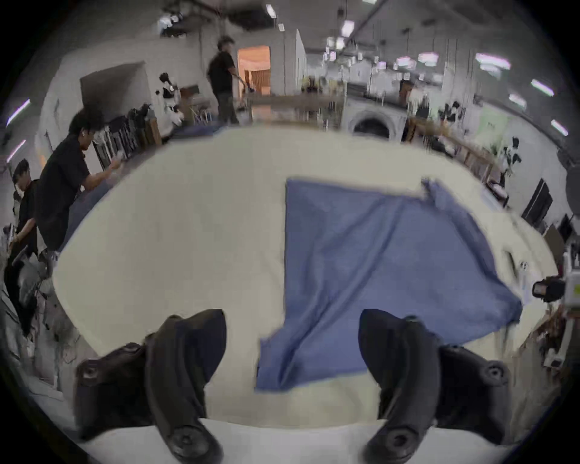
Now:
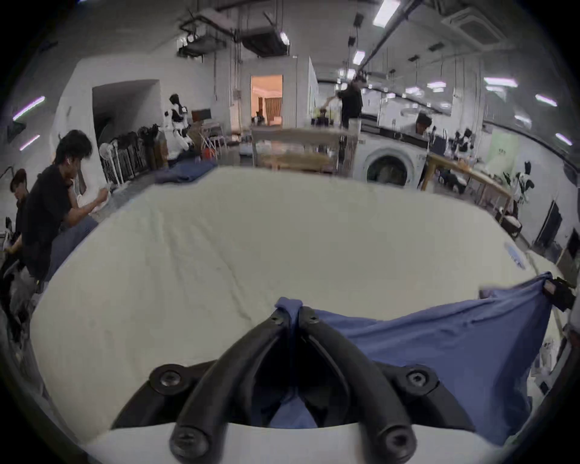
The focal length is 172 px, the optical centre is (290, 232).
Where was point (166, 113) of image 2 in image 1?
[157, 92]
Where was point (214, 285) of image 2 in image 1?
[252, 179]
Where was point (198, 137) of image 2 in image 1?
[189, 111]
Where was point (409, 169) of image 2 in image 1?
[391, 129]
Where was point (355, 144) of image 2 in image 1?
[342, 107]
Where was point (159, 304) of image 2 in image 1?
[212, 193]
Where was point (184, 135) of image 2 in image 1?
[176, 110]
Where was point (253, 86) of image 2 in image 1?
[240, 59]
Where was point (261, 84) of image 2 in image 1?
[248, 57]
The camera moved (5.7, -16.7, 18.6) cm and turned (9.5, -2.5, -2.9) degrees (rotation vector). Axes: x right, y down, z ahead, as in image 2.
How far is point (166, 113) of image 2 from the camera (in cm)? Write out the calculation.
Same point in image 1: (157, 92)
Lens distortion: too large to triangulate
Depth by eye ≈ 211.2 cm
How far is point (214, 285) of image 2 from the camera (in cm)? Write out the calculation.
Same point in image 1: (252, 179)
Lens distortion: too large to triangulate
Depth by eye ≈ 27.8 cm
